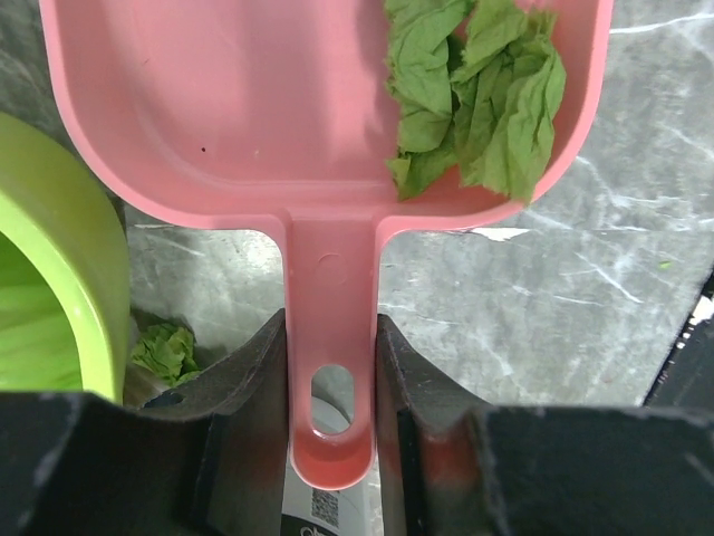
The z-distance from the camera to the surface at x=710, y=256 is 214 mm.
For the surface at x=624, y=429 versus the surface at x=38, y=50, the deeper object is the surface at x=38, y=50.
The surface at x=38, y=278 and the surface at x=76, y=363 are 28 mm apart.
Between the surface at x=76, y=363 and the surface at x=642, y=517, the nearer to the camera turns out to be the surface at x=642, y=517.
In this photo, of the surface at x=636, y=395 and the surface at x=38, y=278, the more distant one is the surface at x=636, y=395.
